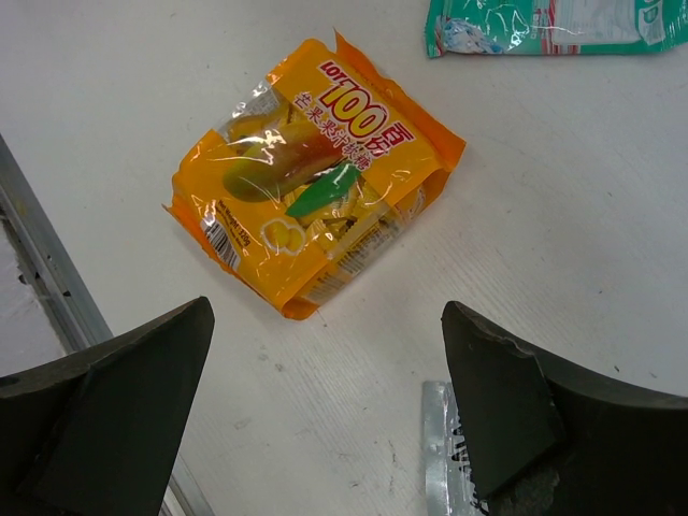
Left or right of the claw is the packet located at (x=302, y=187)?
Left.
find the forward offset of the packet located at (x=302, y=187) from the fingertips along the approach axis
13.1 centimetres.
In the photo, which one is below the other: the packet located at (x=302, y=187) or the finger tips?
The finger tips.
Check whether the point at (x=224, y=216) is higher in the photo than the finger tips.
Yes.
